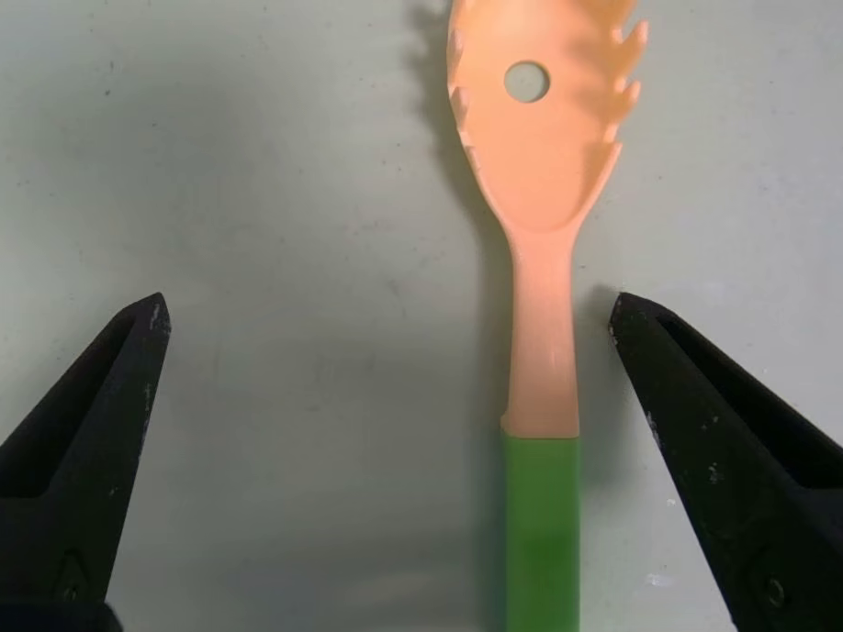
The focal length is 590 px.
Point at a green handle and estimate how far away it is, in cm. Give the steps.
Pixel: (541, 460)
Edge pixels: (506, 540), (578, 540)
Span in pixels = 578 - 506 = 72 px
Physical span ≈ 1.4 cm
Distance = focal length × physical span / span in pixels = 590 × 1.4 / 72 = 11.5 cm
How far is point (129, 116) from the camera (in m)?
0.138
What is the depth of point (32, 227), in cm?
13.9
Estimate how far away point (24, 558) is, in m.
0.066
